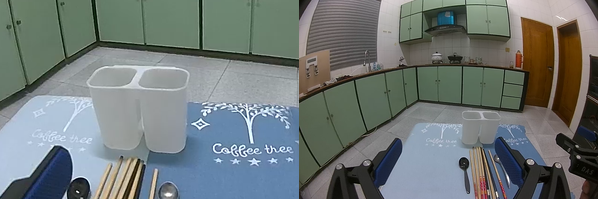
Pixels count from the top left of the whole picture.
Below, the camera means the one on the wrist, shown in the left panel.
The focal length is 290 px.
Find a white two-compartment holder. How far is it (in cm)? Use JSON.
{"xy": [139, 108], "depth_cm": 43.3}
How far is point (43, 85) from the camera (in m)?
1.794
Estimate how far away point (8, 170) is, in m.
0.396
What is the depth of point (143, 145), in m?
0.474
